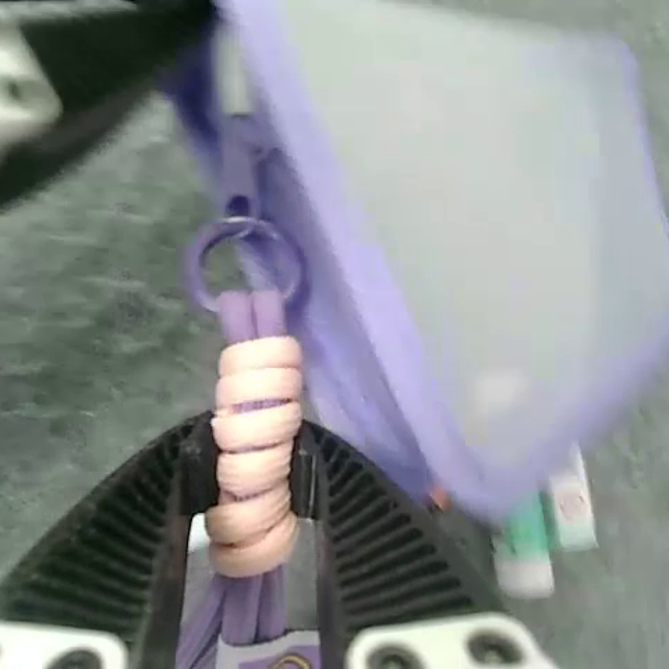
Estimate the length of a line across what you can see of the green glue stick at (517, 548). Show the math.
Actual span ≈ 1.9 cm
Endpoints: (494, 551), (549, 545)
Apparent span = sqrt((549 - 494)^2 + (551 - 545)^2) = 55 px
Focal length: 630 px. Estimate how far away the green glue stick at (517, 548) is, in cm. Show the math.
Distance from the camera = focal length * actual span / apparent span = 630 * 1.9 / 55 = 21.8 cm
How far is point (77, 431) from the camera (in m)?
0.218
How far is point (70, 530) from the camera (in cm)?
9.3
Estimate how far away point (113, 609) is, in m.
0.081
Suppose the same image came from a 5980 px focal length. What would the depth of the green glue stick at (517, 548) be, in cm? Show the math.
Distance from the camera = focal length * actual span / apparent span = 5980 * 1.9 / 55 = 206.6 cm
